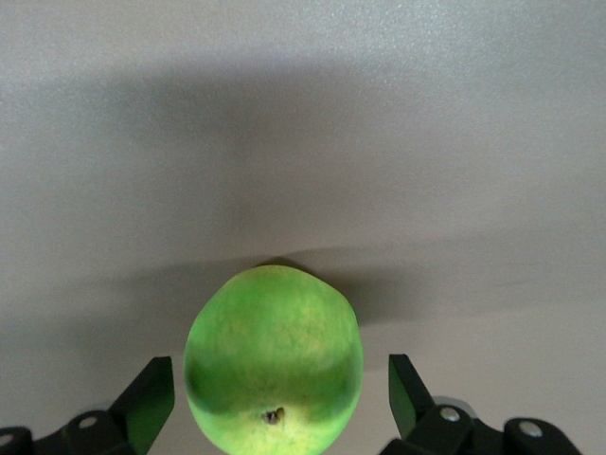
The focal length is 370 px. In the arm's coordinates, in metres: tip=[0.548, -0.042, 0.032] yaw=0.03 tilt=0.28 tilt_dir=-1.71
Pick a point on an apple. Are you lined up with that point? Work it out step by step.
Apple: pixel (272, 364)
Spot straight below the gripper: (281, 362)
Gap right in the image ≈ 0.000 m
Gap up in the image ≈ 0.023 m
Image right, in the arm's axes = (cos(yaw), sin(yaw)) = (cos(0.03), sin(0.03)) = (1.000, 0.030)
Image up, in the arm's axes = (-sin(yaw), cos(yaw)) = (-0.030, 1.000)
Move = gap right × image right + gap up × image up = 0.000 × (1.000, 0.030) + 0.023 × (-0.030, 1.000) = (-0.001, 0.023) m
Goal = tip + move = (0.548, -0.042) + (-0.001, 0.023) = (0.547, -0.019) m
Length of the move = √((-0.001)² + 0.023²) = 0.023 m
Lined up (within 0.02 m)? 0.023 ≥ 0.02, so no
